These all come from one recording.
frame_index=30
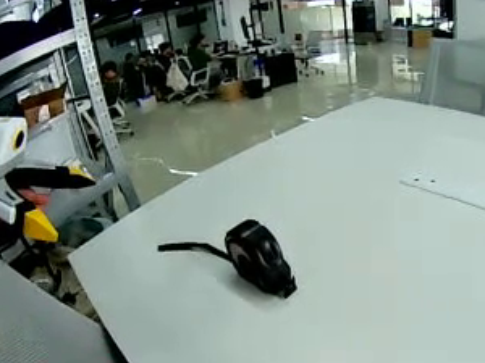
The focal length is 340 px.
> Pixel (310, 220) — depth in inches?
22.7
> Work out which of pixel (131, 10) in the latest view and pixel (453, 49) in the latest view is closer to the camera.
pixel (453, 49) in the latest view
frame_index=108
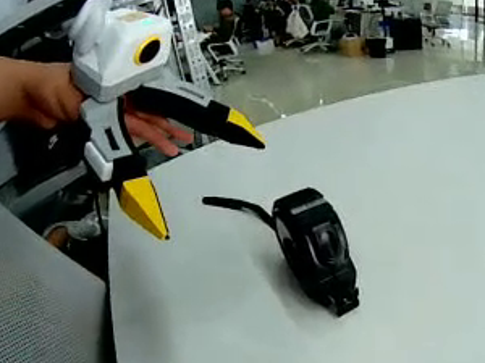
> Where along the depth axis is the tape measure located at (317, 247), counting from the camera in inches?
10.4
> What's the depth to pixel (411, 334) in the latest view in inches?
9.2
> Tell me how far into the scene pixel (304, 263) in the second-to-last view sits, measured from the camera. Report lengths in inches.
18.9
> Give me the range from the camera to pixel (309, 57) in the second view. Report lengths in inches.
191.1
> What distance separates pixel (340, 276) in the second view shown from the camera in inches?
10.6
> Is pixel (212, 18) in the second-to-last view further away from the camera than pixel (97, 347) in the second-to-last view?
yep
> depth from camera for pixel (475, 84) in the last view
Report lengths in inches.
29.1
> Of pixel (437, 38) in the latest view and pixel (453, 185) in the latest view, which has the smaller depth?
pixel (453, 185) in the latest view
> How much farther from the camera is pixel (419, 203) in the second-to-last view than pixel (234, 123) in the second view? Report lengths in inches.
9.7
